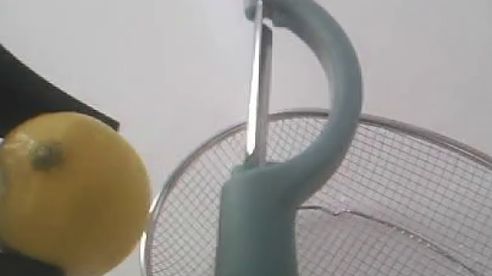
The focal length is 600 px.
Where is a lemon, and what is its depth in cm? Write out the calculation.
Pixel: (64, 183)
Edge pixels: (35, 258), (102, 124)
Span in the image = √((102 - 35)² + (258 - 124)²) = 150 px
Actual span ≈ 5.0 cm
Depth = focal length × actual span / span in the image = 600 × 5.0 / 150 = 20.0 cm
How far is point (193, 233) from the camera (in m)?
0.445
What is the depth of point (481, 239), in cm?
40.9
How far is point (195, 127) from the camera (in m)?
0.534
